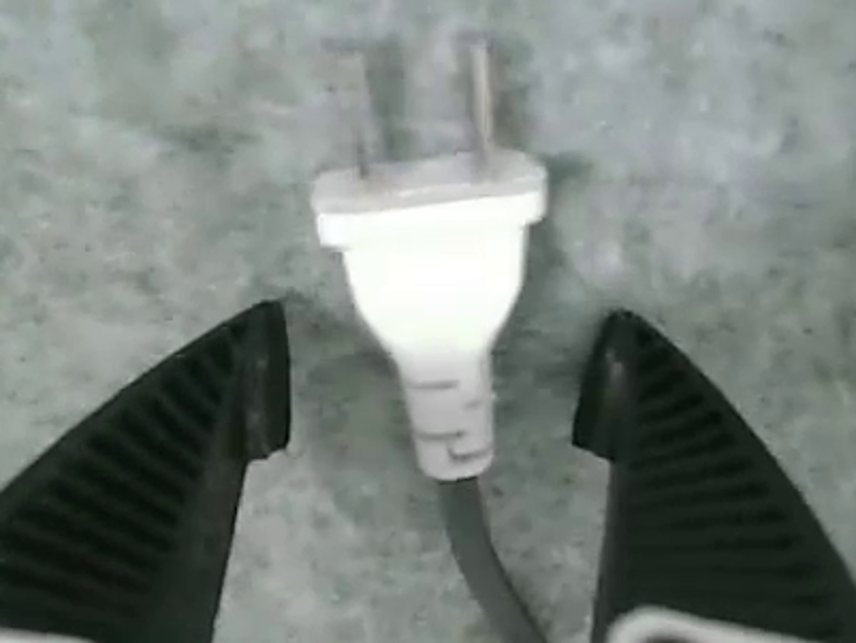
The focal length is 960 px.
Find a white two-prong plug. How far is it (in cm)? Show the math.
Position in the image: (428, 231)
Endpoints: (353, 298), (543, 214)
Size in pixels = √((543 - 353)² + (298 - 214)²) = 208 px
Physical size ≈ 2.4 cm
Distance = focal length · physical size / size in pixels = 960 · 2.4 / 208 = 11.1 cm
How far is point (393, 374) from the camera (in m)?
0.129
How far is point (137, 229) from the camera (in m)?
0.120
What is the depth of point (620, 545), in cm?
8.9
